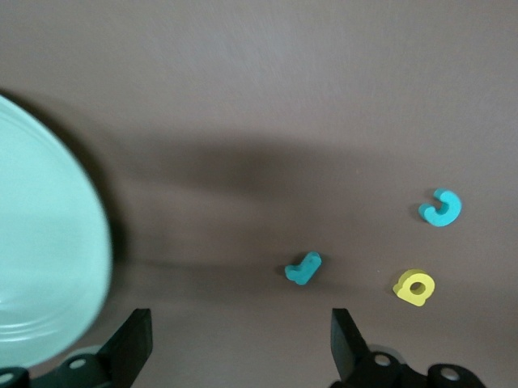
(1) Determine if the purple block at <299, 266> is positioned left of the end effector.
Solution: no purple block in this image
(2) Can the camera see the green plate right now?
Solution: yes
